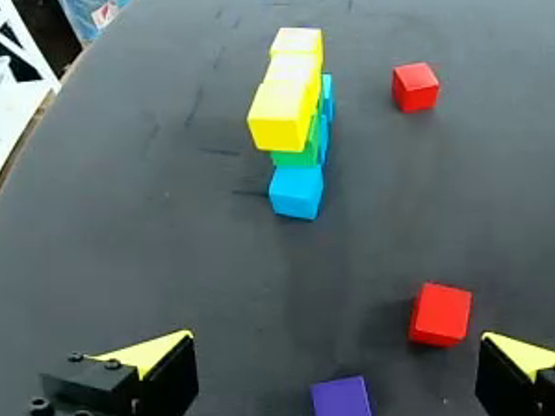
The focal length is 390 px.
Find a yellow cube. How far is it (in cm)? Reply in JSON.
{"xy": [277, 117], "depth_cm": 21.9}
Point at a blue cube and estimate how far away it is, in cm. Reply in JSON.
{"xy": [294, 192], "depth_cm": 26.3}
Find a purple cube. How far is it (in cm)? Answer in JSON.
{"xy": [340, 400], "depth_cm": 19.2}
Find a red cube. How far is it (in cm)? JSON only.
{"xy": [442, 307], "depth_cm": 21.8}
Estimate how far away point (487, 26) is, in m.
0.409
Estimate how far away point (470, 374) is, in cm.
22.2
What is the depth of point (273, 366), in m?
0.231
